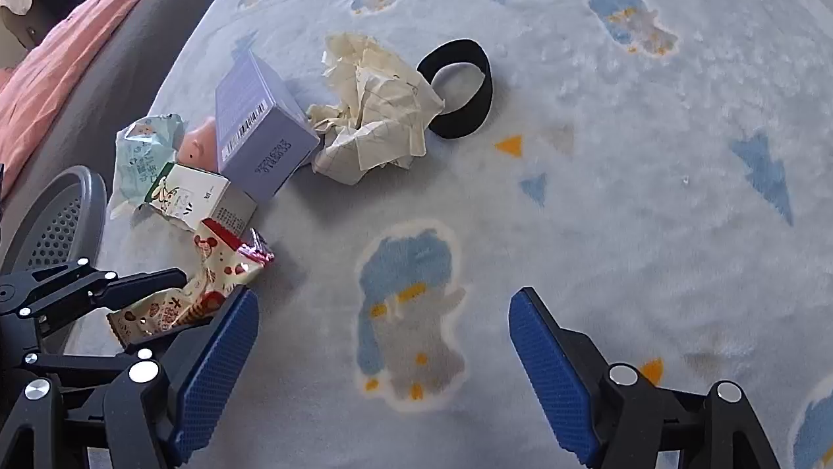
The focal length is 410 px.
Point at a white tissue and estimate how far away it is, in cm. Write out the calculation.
Position in the image: (385, 109)
Edge pixels: (357, 181), (390, 51)
Size in the image = √((390 − 357)² + (181 − 51)²) = 134 px
Actual size ≈ 7.0 cm
Depth = focal length × actual size ÷ size in the image = 410 × 7.0 ÷ 134 = 21.4 cm
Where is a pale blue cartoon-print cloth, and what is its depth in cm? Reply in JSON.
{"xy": [686, 159], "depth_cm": 16.3}
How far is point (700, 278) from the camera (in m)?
0.133
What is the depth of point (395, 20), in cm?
31.1
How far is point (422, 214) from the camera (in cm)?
20.3
